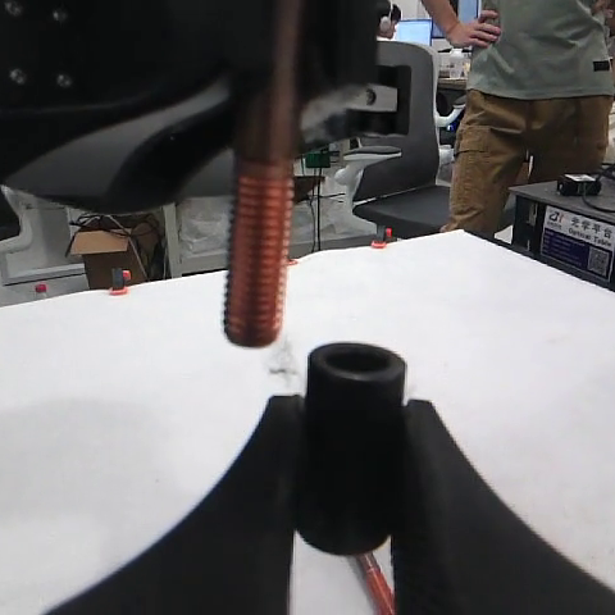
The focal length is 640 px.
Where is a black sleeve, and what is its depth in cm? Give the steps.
Location: (354, 441)
Endpoints: (344, 555), (361, 343)
Apparent size = sqrt((361 - 344)^2 + (555 - 343)^2) = 213 px
Actual size: about 3.8 cm
Depth = focal length * actual size / apparent size = 640 * 3.8 / 213 = 11.4 cm
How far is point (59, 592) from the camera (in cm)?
32.4
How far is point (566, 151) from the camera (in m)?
1.701
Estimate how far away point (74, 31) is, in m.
0.120
